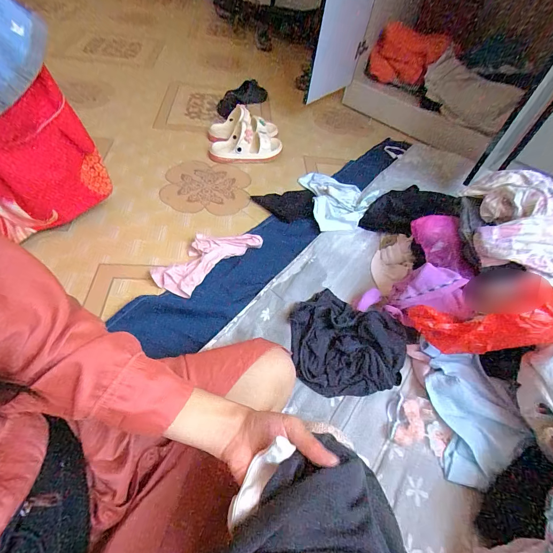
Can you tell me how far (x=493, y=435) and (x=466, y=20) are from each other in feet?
4.566

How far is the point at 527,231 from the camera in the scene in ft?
1.977

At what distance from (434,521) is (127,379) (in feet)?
1.789

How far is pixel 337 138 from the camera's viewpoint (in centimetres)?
135.9

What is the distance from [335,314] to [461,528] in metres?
0.414

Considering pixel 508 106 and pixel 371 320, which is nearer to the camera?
pixel 371 320

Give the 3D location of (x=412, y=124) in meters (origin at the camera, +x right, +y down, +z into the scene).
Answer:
(0.652, -0.729, 1.462)

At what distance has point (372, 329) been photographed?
62.8 centimetres

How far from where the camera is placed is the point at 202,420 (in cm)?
30.8

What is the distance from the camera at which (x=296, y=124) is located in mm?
1383

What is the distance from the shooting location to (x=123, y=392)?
29.1cm

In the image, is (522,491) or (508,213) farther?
(508,213)

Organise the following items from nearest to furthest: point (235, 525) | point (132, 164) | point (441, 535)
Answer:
1. point (235, 525)
2. point (441, 535)
3. point (132, 164)

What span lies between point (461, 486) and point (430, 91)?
4.893 feet

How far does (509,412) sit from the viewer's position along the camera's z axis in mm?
573

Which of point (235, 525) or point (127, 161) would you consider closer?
point (235, 525)

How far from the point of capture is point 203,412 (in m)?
0.312

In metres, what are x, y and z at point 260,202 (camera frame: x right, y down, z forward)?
(-0.051, -0.239, 0.987)

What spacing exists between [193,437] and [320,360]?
0.377 m

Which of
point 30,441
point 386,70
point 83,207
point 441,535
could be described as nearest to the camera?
point 30,441

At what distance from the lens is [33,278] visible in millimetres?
271

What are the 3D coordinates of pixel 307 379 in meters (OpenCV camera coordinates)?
(0.062, 0.206, 0.609)

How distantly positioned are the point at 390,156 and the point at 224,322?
1049 mm
